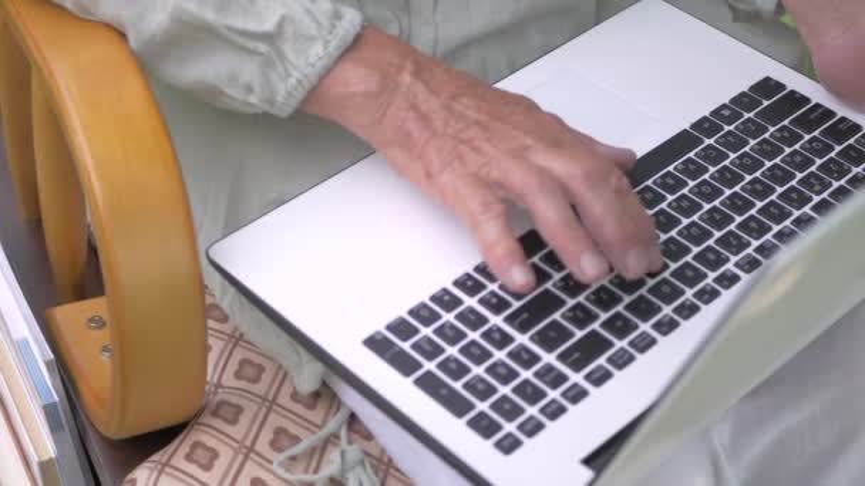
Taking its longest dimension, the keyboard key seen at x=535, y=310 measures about 1.4 in.
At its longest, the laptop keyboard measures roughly 12.1 in.
